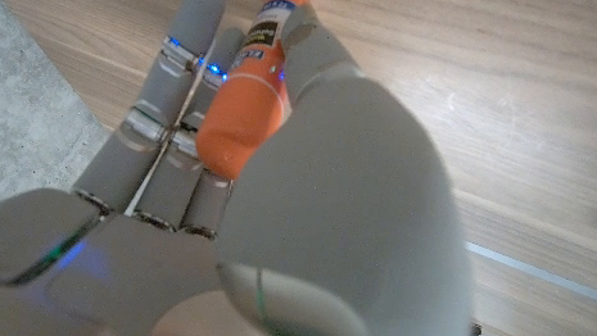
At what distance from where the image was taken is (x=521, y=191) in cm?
23.2

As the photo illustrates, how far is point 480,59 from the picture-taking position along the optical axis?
0.16m

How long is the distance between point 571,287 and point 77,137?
609 millimetres

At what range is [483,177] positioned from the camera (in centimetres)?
23.1

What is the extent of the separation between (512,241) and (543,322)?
24.4cm

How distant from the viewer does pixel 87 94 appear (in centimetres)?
33.1

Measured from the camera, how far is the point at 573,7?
0.13 meters

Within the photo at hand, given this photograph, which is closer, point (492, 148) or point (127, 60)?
point (492, 148)

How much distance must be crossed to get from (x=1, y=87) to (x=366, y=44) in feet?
1.18

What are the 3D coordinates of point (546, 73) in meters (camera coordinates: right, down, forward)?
(0.113, -0.041, 0.155)

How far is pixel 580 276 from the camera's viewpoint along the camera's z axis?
12.08 inches

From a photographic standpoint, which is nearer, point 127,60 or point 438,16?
point 438,16

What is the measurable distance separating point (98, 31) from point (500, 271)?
46.7 cm

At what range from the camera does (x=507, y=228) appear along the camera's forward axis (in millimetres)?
280

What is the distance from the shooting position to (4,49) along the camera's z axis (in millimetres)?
242

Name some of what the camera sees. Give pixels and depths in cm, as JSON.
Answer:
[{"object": "orange glue stick", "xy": [245, 91], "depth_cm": 10.5}]

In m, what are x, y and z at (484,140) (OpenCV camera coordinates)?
(0.113, -0.016, 0.201)

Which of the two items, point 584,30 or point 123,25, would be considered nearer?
point 584,30
